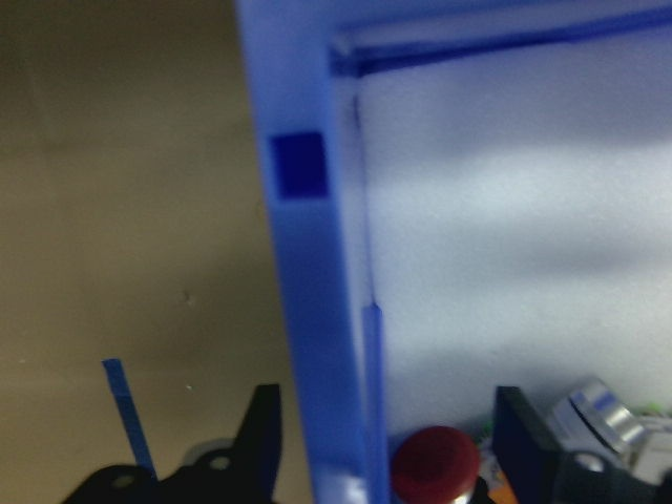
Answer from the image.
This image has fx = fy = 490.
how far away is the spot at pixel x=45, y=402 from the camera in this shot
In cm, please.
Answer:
26.3 cm.
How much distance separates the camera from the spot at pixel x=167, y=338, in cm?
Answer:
24.5 cm.
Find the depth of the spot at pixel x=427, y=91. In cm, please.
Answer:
19.2 cm.
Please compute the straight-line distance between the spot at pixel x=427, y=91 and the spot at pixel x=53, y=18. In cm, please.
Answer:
15.4 cm.
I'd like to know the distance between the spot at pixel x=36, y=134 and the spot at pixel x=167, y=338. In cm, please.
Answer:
11.0 cm.
